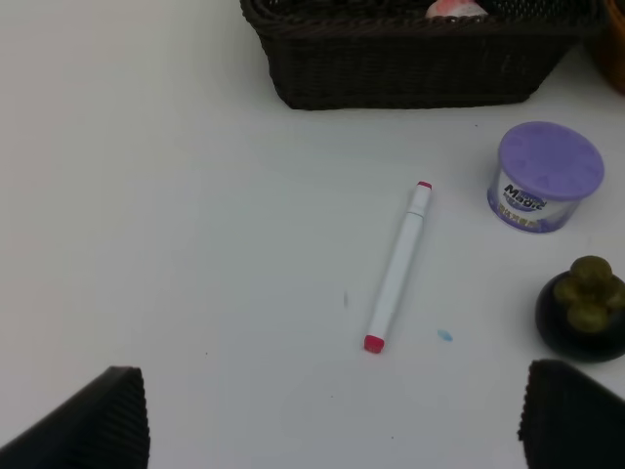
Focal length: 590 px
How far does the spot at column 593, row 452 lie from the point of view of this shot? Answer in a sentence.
Measured from the camera, the spot at column 593, row 452 is 9.5 cm away.
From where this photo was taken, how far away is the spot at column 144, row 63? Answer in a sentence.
The spot at column 144, row 63 appears at a camera distance of 72.3 cm.
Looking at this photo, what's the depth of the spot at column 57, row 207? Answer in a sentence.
From the lens, the spot at column 57, row 207 is about 58.6 cm away.
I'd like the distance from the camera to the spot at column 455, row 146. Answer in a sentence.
The distance from the camera to the spot at column 455, row 146 is 66.6 cm.
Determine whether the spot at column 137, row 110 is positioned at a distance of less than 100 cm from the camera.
Yes
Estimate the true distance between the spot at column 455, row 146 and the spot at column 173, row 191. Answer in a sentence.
distance from the spot at column 455, row 146 to the spot at column 173, row 191 is roughly 31.3 cm
